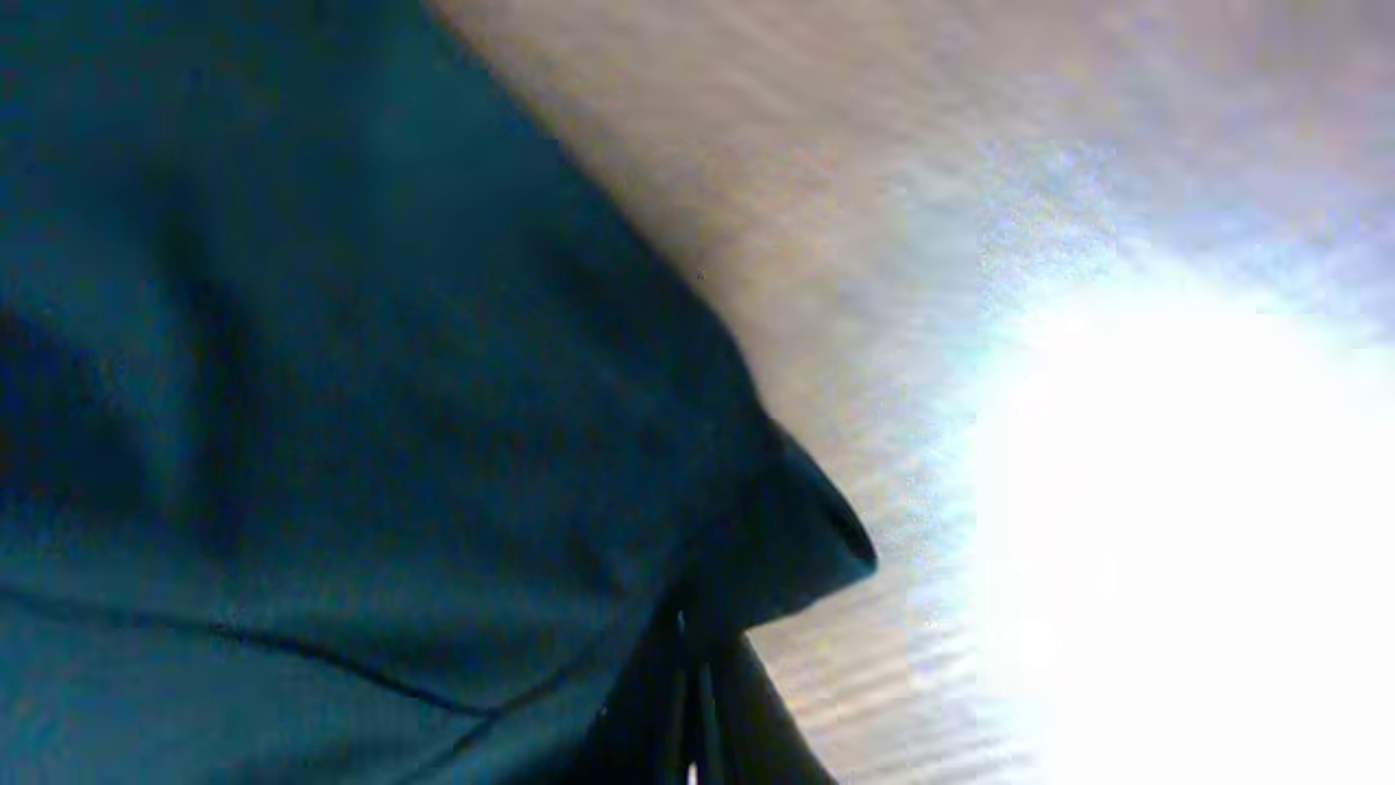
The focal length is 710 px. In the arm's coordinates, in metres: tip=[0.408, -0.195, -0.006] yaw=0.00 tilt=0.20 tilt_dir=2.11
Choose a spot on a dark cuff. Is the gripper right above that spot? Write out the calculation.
Dark cuff: pixel (787, 535)
Where the gripper would land: (692, 634)
Offset right in the picture ≈ 0.013 m
Offset up in the picture ≈ 0.016 m
Picture right, in the arm's axes = (cos(yaw), sin(yaw)) = (cos(0.00), sin(0.00)) = (1.000, 0.000)
Picture up, in the arm's axes = (-sin(yaw), cos(yaw)) = (0.000, 1.000)
Move = offset right × picture right + offset up × picture up = 0.013 × (1.000, 0.000) + 0.016 × (0.000, 1.000) = (0.013, 0.016) m
Goal = tip + move = (0.408, -0.195) + (0.013, 0.016) = (0.421, -0.179) m
Length of the move = √(0.013² + 0.016²) = 0.021 m
Lined up (within 0.02 m)? 0.021 ≥ 0.02, so no
